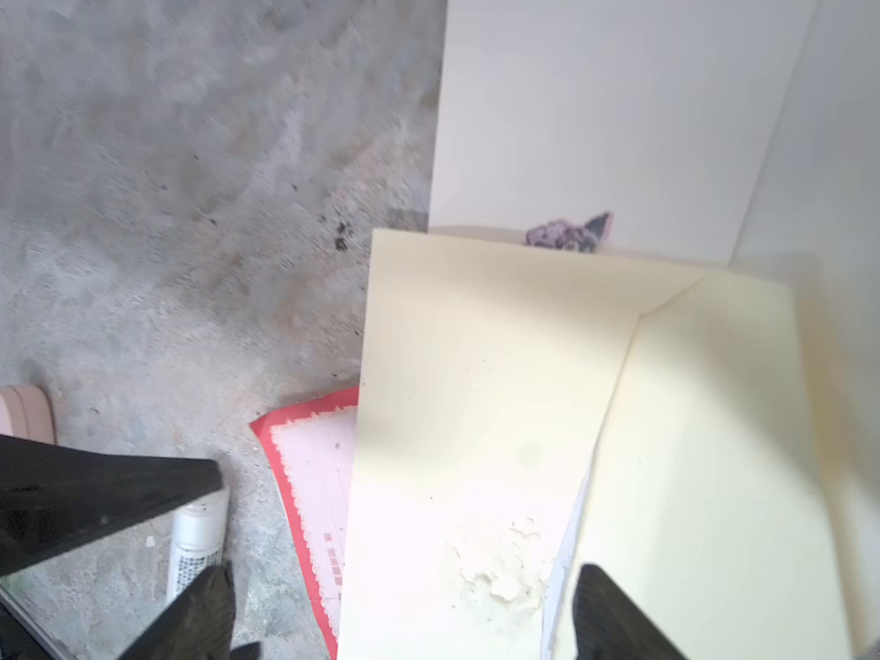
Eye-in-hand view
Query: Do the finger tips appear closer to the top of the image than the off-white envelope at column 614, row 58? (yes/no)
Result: No.
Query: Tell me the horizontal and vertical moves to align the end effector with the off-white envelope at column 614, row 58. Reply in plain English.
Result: That's 7.0 cm right and 9.2 cm up.
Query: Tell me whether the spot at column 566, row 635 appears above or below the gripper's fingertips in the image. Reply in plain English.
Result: The spot at column 566, row 635 appears below the gripper's fingertips in the image.
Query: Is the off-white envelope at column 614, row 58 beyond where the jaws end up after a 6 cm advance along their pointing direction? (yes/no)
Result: yes
